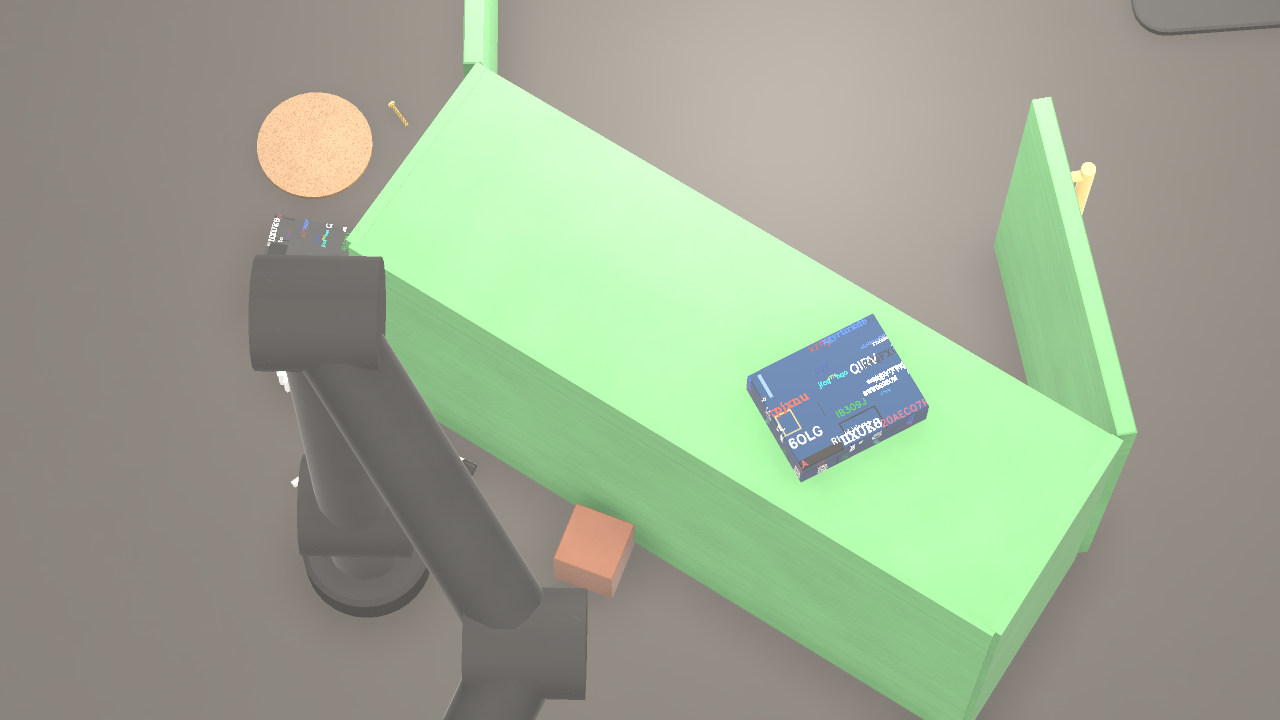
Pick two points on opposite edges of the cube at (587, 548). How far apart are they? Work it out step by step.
Real size ≈ 5.0 cm
Edge pixels: (562, 539), (626, 563)
Size in pixels = √((626 - 562)² + (563 - 539)²) = 68 px
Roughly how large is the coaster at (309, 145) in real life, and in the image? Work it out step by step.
Real size ≈ 9.1 cm
Edge pixels: (257, 145), (372, 145)
Size in pixels = 372 - 257 = 115 px
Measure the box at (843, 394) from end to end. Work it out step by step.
Real size ≈ 10.2 cm
Edge pixels: (771, 431), (902, 364)
Size in pixels = √((902 - 771)² + (431 - 364)²) = 147 px
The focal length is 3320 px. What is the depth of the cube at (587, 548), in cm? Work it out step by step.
Depth = focal length × real size / size in pixels = 3320 × 5.0 / 68 = 244.1 cm
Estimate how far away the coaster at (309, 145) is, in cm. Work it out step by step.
Depth = focal length × real size / size in pixels = 3320 × 9.1 / 115 = 262.7 cm
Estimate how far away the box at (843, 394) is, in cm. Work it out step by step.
Depth = focal length × real size / size in pixels = 3320 × 10.2 / 147 = 230.4 cm
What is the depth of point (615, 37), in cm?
265.6
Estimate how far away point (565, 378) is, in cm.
226.7
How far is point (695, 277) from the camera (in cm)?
229.4
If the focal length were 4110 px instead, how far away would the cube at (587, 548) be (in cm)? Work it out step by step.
Depth = focal length × real size / size in pixels = 4110 × 5.0 / 68 = 302.2 cm
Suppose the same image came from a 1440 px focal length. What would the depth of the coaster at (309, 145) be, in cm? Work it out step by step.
Depth = focal length × real size / size in pixels = 1440 × 9.1 / 115 = 113.9 cm
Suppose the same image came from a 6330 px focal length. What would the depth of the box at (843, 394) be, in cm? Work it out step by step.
Depth = focal length × real size / size in pixels = 6330 × 10.2 / 147 = 439.2 cm
